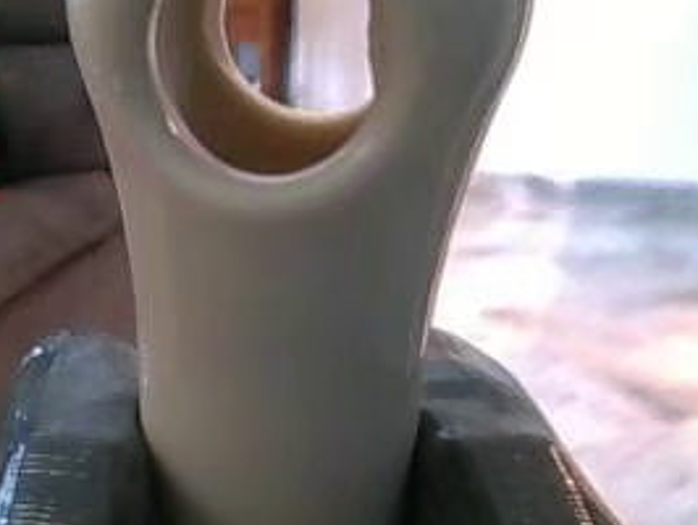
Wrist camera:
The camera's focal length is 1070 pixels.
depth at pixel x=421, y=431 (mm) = 82
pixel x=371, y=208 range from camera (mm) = 67
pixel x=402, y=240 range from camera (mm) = 70
